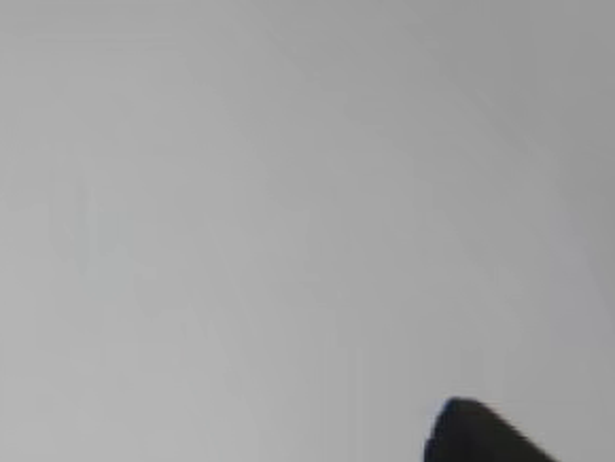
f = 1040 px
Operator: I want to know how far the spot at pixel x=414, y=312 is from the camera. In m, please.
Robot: 0.402 m
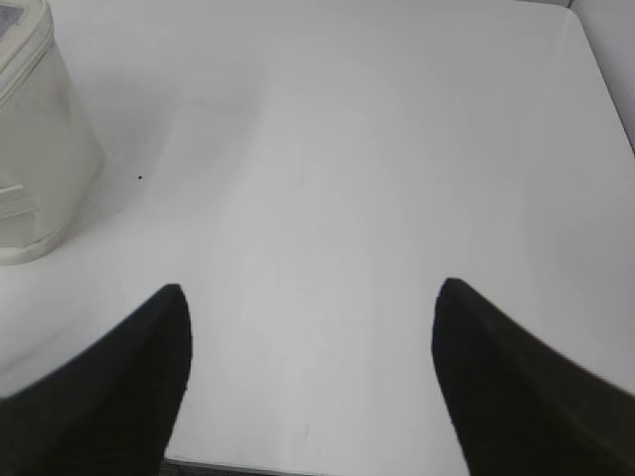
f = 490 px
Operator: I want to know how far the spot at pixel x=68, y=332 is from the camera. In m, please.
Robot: 0.335 m
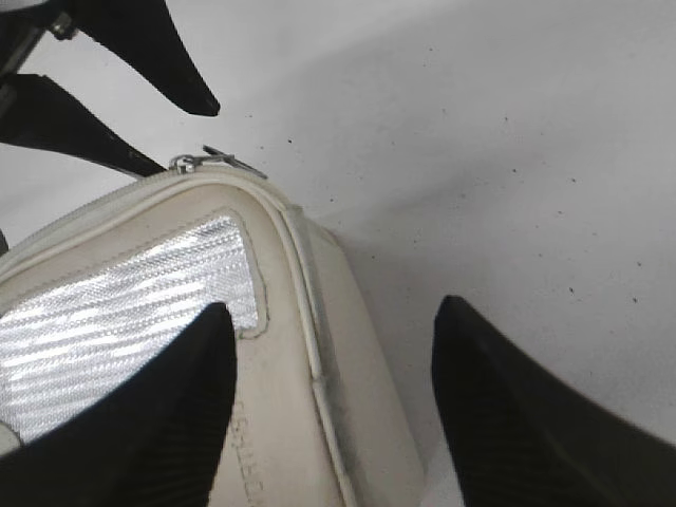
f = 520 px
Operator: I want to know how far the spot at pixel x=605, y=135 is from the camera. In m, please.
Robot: 0.277 m
